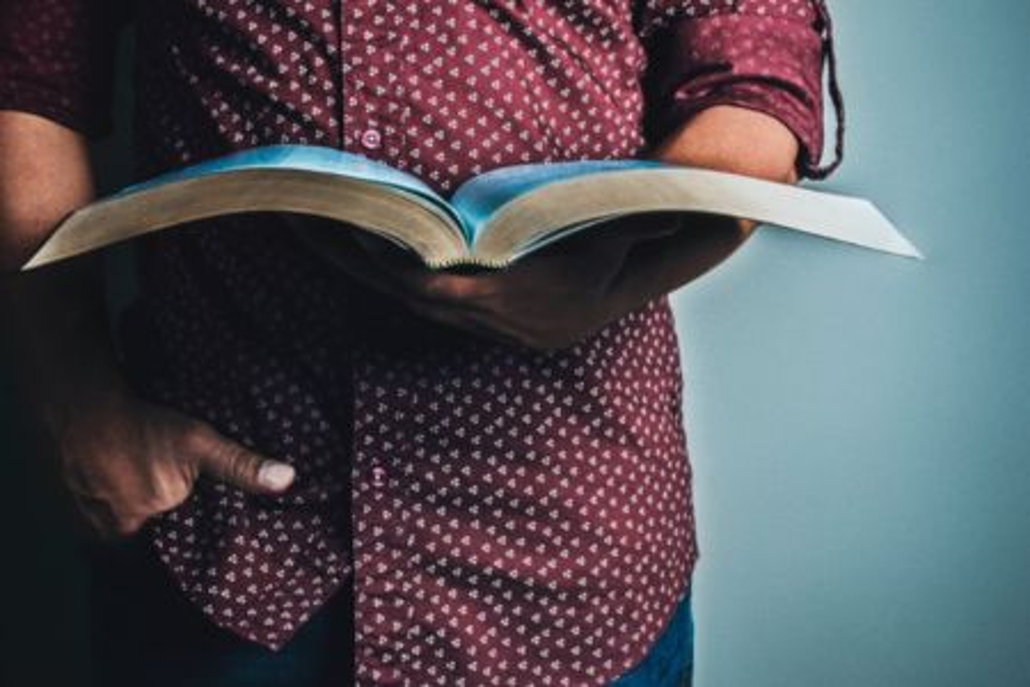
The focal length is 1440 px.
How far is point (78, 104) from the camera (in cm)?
85.2
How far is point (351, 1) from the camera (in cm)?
76.4
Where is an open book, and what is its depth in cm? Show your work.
Position in the image: (470, 209)
Edges: (72, 216), (916, 250)
Apparent size = √((916 - 72)² + (250 - 216)²) = 845 px
True size ≈ 36.0 cm
Depth = focal length · true size / apparent size = 1440 · 36.0 / 845 = 61.3 cm
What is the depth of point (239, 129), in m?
0.793
